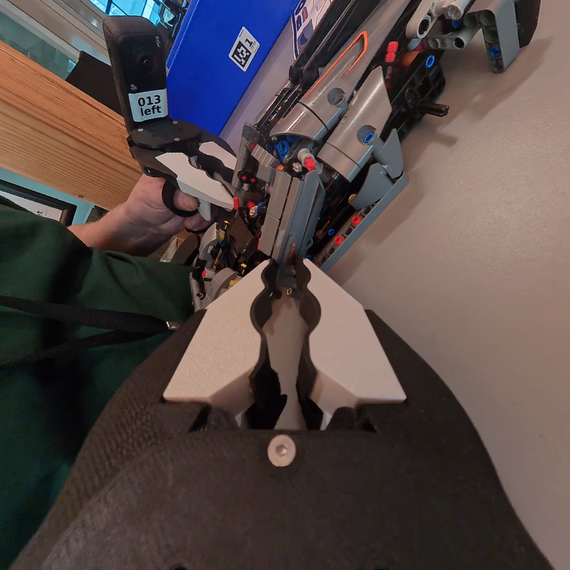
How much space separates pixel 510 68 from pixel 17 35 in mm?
5070

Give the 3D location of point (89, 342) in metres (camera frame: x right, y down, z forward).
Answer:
(-0.182, 0.054, 0.222)

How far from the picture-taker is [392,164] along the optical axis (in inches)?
5.14

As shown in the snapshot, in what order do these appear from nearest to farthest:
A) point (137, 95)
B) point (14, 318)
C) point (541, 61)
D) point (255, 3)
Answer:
point (541, 61) < point (14, 318) < point (137, 95) < point (255, 3)

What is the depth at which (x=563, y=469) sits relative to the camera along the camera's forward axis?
7.4cm

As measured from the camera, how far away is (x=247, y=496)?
43 mm

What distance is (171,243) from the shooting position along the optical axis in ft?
9.012

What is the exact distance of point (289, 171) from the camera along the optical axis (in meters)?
0.135

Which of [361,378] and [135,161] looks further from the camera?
[135,161]

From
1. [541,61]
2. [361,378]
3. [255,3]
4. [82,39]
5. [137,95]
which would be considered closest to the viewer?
[361,378]

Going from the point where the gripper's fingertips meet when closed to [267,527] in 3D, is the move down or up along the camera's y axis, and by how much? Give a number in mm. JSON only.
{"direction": "down", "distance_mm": 55}

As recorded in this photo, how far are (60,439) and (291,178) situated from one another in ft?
0.817

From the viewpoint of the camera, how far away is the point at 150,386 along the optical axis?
0.066 metres

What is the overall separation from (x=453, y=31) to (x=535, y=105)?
0.053m

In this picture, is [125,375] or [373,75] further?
[125,375]

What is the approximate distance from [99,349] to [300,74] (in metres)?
0.282

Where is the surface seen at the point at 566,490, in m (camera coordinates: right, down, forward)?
(0.085, 0.062, 0.072)

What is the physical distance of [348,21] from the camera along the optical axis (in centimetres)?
12.1

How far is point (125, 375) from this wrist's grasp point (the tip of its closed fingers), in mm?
208

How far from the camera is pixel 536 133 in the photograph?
10.1cm

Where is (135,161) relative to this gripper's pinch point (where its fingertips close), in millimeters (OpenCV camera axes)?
(-352, -274, 408)

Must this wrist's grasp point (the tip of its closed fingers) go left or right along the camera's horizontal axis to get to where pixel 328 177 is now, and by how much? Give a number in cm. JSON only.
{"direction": "right", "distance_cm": 2.4}

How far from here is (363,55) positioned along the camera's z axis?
11.7cm

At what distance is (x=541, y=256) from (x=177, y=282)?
0.342 meters

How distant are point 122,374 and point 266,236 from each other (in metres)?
0.211

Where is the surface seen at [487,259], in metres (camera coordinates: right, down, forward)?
(0.086, -0.011, 0.102)

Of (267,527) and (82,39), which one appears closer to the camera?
(267,527)
